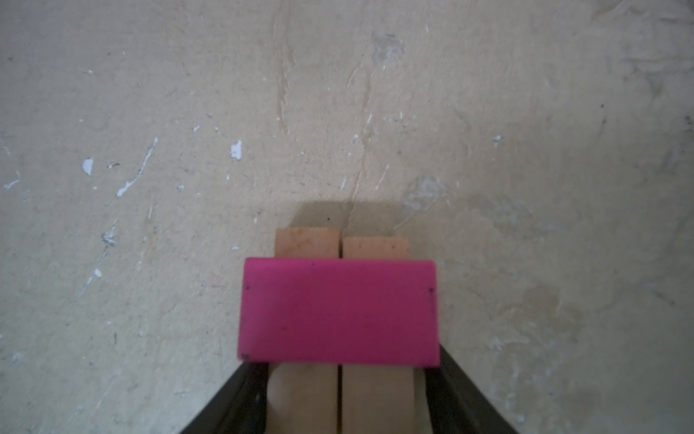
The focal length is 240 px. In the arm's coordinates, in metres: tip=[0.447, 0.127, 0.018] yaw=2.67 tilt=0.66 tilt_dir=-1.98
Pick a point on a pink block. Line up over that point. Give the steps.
Pink block: at (326, 311)
Where the gripper would land: (343, 355)
Error right in the image ≈ -0.004 m
Error up in the image ≈ 0.018 m
Image right, in the arm's axes = (cos(yaw), sin(yaw)) = (cos(2.67), sin(2.67)) = (-0.891, 0.454)
Image up, in the arm's axes = (-sin(yaw), cos(yaw)) = (-0.454, -0.891)
Move = error right × image right + error up × image up = -0.004 × (-0.891, 0.454) + 0.018 × (-0.454, -0.891) = (-0.005, -0.018) m
Target = tip + move = (0.447, 0.127) + (-0.005, -0.018) = (0.442, 0.109) m
Distance to move = √((-0.005)² + (-0.018)²) = 0.019 m
Lined up before the move (within 0.02 m)? 0.019 < 0.02, so yes
